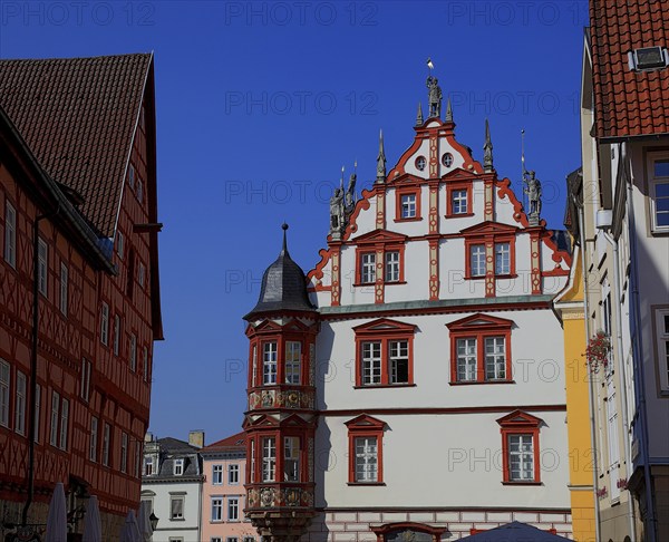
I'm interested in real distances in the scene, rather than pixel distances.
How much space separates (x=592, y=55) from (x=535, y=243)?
17.0 metres

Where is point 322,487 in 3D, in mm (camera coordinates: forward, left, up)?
(34844, 362, -6705)

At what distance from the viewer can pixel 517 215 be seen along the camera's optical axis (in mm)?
34875

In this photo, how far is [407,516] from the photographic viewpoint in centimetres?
3384

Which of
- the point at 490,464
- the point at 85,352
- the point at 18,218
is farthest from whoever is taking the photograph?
the point at 490,464

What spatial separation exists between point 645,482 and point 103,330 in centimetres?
1353

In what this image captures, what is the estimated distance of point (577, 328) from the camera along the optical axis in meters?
27.7

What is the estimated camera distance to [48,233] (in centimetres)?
2033

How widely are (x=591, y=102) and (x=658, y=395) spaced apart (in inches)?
367

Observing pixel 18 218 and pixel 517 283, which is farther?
pixel 517 283

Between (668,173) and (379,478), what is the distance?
19904mm

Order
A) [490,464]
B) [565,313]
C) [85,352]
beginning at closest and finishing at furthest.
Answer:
[85,352], [565,313], [490,464]

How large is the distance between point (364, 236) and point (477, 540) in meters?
17.9

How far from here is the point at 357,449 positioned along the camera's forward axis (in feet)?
115

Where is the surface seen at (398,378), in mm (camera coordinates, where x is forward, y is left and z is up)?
(35062, -1995, -3347)

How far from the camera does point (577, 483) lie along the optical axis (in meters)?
28.3

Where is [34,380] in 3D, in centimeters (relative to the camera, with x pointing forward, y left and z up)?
(1884, 502, -184)

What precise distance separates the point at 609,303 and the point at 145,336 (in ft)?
46.8

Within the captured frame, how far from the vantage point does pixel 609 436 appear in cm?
2138

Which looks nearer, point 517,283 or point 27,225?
point 27,225

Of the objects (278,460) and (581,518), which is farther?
(278,460)

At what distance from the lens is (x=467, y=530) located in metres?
33.1

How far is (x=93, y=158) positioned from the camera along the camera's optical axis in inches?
1047
